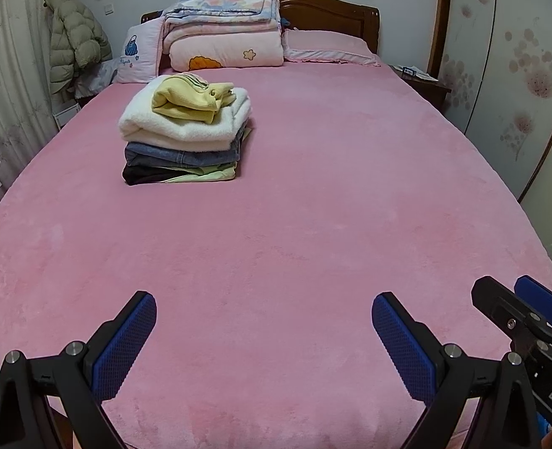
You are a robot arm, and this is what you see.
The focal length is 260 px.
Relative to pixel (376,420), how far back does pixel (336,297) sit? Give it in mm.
123 mm, approximately.

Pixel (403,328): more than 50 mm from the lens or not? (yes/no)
yes

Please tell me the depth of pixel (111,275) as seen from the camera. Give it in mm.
Approximately 365 mm.

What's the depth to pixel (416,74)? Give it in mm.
Around 1446 mm.

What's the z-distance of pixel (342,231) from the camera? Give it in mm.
Roughly 443 mm.

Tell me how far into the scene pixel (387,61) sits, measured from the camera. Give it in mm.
Around 1644 mm.

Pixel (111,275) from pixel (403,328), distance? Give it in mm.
approx 431 mm

